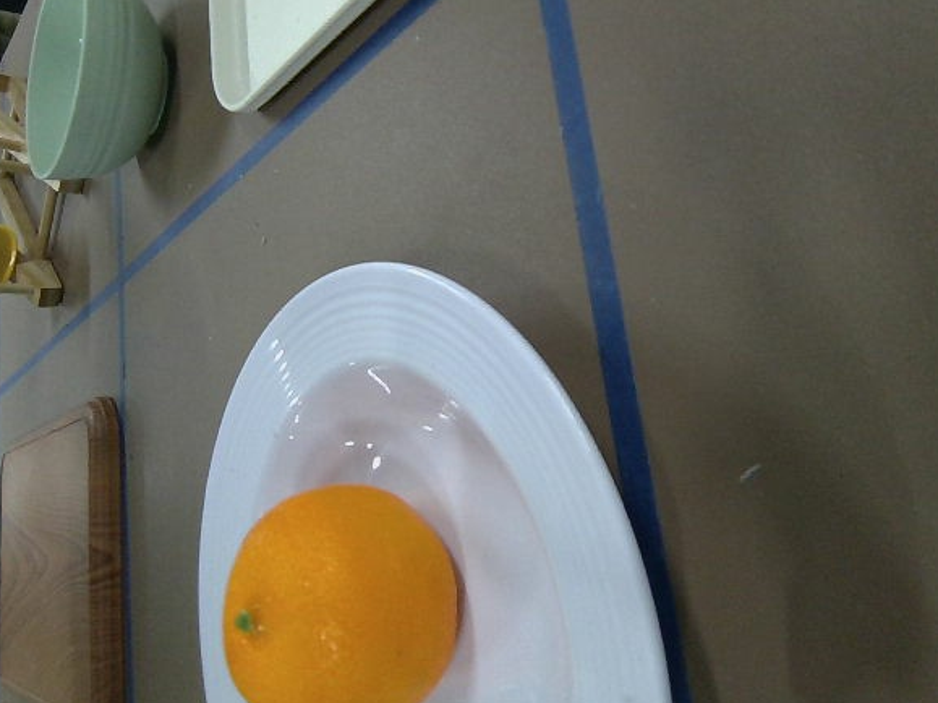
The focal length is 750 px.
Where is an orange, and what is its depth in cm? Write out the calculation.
Pixel: (341, 600)
Edge pixels: (225, 598), (460, 598)
Size in pixels = 460 - 225 = 235 px
True size: about 6.9 cm
Depth = focal length * true size / size in pixels = 750 * 6.9 / 235 = 22.0 cm
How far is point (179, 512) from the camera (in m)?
0.413
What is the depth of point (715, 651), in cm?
17.4
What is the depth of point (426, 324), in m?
0.209
